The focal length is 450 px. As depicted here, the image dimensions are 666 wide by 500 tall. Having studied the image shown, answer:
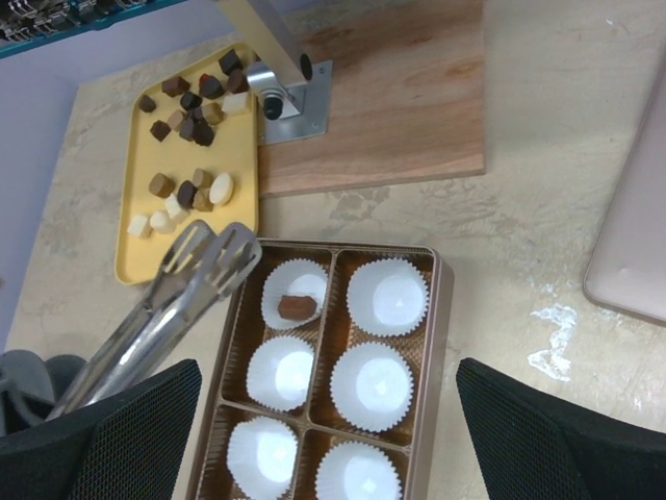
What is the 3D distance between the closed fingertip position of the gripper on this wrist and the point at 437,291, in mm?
235

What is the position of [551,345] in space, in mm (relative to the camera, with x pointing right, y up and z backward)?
(175, -77, -359)

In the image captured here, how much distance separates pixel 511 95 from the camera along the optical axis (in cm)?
43.7

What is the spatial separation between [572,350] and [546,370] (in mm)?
25

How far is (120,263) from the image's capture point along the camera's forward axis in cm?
58.2

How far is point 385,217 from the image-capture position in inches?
18.09

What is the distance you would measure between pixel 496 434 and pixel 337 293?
310 millimetres

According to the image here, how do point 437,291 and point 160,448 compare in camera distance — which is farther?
point 437,291

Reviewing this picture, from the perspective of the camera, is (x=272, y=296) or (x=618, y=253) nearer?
(x=618, y=253)

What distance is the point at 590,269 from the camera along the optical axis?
0.356m

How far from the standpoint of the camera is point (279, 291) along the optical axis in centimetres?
45.8

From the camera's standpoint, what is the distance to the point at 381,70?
0.502 meters

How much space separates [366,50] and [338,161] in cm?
14.0

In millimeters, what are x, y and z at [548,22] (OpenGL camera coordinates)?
(213, 224, -443)

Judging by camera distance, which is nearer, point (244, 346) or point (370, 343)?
point (370, 343)

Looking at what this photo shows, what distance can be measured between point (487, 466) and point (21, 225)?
84.1 centimetres

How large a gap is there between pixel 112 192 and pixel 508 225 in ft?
1.843

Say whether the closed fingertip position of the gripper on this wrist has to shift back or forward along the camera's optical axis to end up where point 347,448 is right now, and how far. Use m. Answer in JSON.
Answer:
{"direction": "forward", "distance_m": 0.230}

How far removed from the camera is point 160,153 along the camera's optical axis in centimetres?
62.5

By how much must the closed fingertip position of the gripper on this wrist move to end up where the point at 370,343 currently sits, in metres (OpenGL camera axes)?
(0.035, -0.045, -0.253)

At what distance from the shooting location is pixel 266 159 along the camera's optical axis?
21.13 inches

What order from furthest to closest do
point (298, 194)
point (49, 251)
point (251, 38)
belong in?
point (49, 251) > point (298, 194) > point (251, 38)

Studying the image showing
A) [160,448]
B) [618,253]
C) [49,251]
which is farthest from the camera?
[49,251]

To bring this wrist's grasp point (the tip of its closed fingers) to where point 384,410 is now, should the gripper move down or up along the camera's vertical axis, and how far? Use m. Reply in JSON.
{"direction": "down", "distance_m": 0.097}

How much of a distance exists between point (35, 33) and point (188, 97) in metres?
0.342

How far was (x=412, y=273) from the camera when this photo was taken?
1.295 feet

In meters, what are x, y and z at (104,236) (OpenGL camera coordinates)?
(-0.331, 0.019, -0.652)
